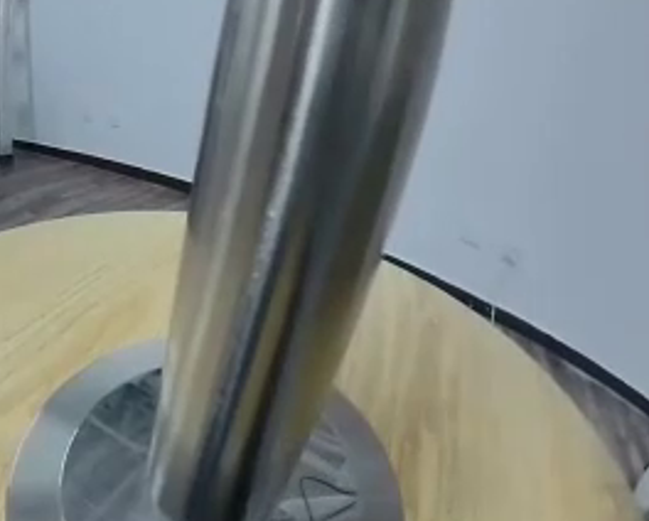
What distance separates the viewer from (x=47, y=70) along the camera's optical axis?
230.5 cm

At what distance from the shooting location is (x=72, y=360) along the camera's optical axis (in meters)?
0.174

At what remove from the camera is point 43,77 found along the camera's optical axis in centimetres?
233.4

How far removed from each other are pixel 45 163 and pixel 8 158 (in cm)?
38.2

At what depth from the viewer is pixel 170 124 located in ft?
7.553

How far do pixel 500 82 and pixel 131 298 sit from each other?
2082mm

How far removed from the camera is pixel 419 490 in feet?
0.594

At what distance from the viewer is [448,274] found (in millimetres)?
2233

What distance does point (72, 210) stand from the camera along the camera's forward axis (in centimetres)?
186.5

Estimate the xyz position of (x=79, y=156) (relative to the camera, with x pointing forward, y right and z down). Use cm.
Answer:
(254.9, -182.7, -93.3)

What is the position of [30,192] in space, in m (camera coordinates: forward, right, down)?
(1.942, -1.809, -0.551)

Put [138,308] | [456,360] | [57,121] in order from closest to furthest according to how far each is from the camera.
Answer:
[138,308] < [456,360] < [57,121]

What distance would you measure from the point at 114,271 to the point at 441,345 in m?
0.268

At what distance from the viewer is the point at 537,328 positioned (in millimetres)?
2110

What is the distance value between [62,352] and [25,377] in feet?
0.091

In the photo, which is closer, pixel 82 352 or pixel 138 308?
pixel 82 352

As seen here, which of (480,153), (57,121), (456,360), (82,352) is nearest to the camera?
(82,352)

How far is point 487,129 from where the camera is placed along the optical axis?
1931 millimetres

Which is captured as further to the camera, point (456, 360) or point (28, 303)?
point (456, 360)

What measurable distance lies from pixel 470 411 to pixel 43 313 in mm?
302

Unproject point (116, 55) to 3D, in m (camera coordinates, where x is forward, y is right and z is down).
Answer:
(2.181, -1.247, -1.453)

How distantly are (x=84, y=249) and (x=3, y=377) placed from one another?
5.82 inches

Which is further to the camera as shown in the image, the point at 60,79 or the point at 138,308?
the point at 60,79
